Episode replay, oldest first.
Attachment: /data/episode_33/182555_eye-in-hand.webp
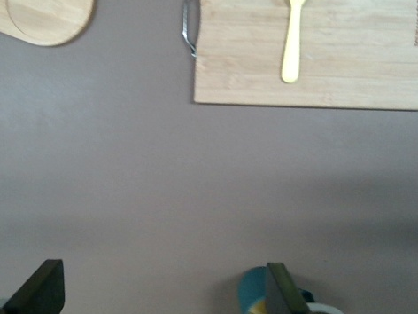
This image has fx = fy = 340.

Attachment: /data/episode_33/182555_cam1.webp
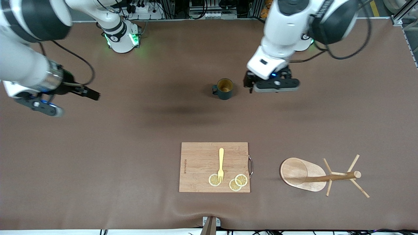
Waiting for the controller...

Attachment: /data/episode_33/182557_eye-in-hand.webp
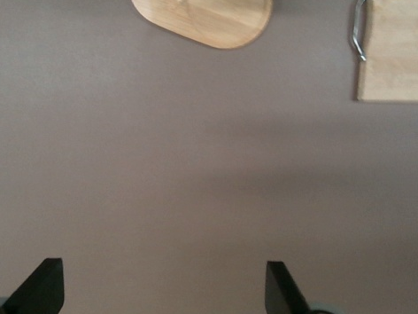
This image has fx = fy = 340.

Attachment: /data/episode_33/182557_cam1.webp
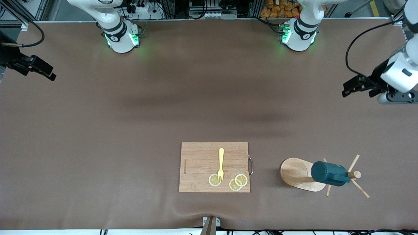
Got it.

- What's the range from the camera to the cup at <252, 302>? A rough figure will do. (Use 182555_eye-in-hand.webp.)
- 0.43 m
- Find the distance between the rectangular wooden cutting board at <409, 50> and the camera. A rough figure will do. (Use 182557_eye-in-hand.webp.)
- 0.55 m
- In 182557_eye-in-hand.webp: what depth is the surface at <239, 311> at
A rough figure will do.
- 0.62 m
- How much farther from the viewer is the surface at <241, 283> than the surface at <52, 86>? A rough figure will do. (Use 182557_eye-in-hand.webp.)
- 0.10 m
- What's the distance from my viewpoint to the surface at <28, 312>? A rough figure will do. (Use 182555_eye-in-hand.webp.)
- 0.12 m
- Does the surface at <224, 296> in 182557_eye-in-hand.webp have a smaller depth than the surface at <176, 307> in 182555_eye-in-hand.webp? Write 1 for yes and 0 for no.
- 0
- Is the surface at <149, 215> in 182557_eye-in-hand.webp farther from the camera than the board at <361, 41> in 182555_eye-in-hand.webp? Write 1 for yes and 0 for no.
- 1
